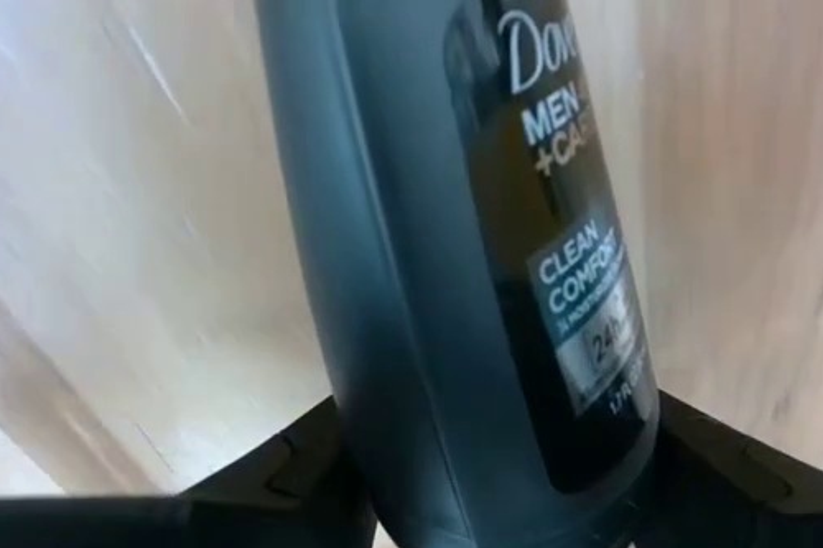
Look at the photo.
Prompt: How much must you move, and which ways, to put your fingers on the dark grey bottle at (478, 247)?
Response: 0.7cm left, 4.1cm up, 4.0cm back

